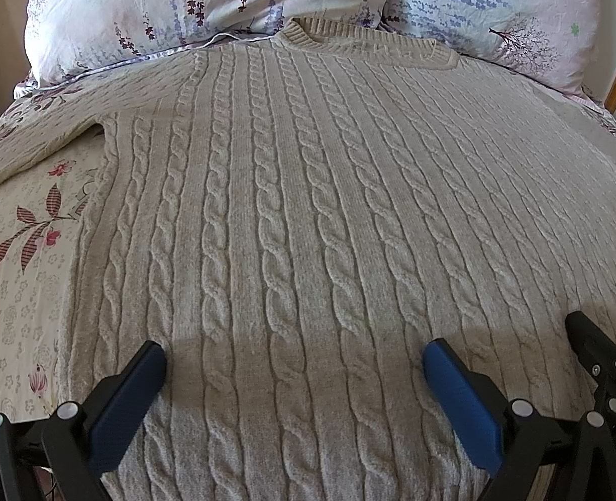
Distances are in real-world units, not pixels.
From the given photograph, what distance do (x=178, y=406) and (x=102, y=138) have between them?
8.70 inches

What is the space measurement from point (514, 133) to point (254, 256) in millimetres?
246

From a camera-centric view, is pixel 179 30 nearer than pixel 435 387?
No

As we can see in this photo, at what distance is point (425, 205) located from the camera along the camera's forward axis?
153 millimetres

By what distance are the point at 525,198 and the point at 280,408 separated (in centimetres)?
18.8

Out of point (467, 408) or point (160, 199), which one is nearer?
point (467, 408)

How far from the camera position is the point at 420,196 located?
157mm

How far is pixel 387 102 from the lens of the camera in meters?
0.219

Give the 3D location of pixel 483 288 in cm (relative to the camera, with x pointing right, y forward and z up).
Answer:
(8.1, 12.4, -1.7)

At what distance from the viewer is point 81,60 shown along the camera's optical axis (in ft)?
0.900

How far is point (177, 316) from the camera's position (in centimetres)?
11.5

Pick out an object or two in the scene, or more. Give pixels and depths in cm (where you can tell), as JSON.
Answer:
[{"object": "sweater", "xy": [298, 213], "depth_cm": 14.6}, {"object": "bedsheet", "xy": [12, 283]}]

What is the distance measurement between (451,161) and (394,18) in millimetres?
309

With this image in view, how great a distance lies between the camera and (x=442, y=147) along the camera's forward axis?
188 mm

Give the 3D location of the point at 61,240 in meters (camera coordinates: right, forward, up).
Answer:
(-0.147, 0.141, 0.007)

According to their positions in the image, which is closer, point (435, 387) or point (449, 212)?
point (435, 387)

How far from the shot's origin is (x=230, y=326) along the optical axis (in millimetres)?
114

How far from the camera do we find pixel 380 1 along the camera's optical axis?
0.302m
